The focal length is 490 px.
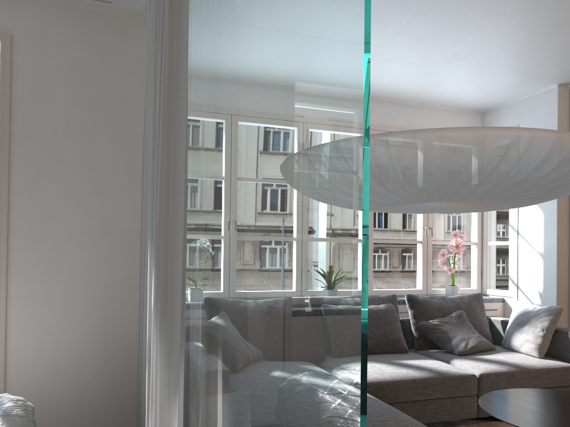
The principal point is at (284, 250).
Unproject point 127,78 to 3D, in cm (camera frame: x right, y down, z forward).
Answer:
(-103, -113, 323)

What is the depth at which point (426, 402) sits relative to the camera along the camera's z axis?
329 cm

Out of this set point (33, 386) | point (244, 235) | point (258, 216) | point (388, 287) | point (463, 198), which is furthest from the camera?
point (388, 287)

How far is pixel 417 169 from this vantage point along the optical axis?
5.81ft

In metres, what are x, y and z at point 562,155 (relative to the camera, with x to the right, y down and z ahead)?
(0.96, -0.33, 1.71)

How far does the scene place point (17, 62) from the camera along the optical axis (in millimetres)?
3018

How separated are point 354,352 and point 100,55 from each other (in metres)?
3.19

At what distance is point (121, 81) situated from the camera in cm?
321

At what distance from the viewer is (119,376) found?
3198 mm

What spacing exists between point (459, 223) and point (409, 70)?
50296 mm

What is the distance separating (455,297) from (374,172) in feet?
9.93

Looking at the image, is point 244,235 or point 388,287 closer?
point 244,235

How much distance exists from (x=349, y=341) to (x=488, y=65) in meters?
4.10

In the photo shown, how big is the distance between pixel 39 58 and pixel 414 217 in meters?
51.8

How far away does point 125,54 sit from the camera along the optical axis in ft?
10.6

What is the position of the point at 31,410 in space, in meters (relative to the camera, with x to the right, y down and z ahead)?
(-1.21, 0.77, 2.36)

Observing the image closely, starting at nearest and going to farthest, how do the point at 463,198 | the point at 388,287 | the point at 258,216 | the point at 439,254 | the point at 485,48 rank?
the point at 258,216 < the point at 463,198 < the point at 485,48 < the point at 439,254 < the point at 388,287

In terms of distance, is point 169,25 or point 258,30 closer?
point 258,30

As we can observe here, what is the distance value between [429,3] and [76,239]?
105 inches

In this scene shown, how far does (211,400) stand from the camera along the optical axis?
4.74ft

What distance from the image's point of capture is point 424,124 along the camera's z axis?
5.09 meters

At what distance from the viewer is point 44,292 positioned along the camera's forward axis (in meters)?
3.06
